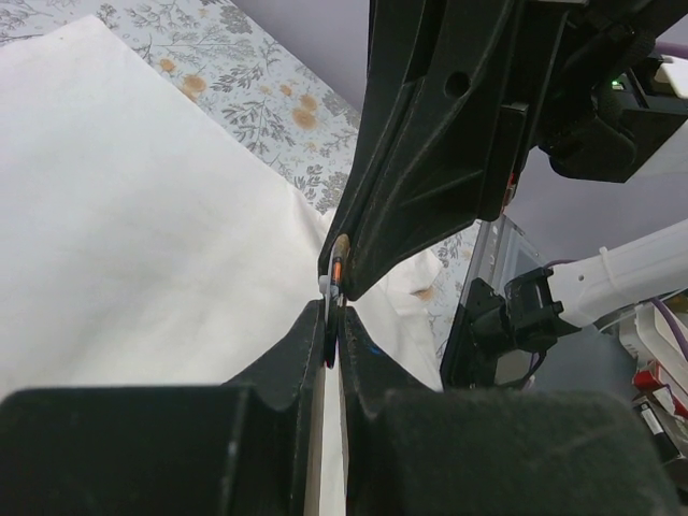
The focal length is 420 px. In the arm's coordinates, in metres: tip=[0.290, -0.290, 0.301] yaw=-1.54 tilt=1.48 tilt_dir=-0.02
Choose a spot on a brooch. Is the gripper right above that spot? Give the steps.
Brooch: at (335, 282)
Going straight down, the gripper lands at: (169, 443)
Error right in the picture ~ -0.005 m (as if seen from straight overhead; perspective puts the point's pixel right of the landing spot)
Error up in the picture ~ 0.005 m
Picture right, in the arm's axes = (cos(yaw), sin(yaw)) = (cos(-1.54), sin(-1.54)) = (0.031, -1.000)
Picture up, in the arm's axes = (-sin(yaw), cos(yaw)) = (1.000, 0.031)
Move = error right * picture right + error up * picture up = -0.005 * (0.031, -1.000) + 0.005 * (1.000, 0.031) = (0.005, 0.005) m
New position = tip + move = (0.290, -0.290) + (0.005, 0.005) = (0.295, -0.285) m
Distance to move = sqrt(0.005**2 + 0.005**2) = 0.007 m
Lined up (within 0.02 m)? 0.007 < 0.02, so yes
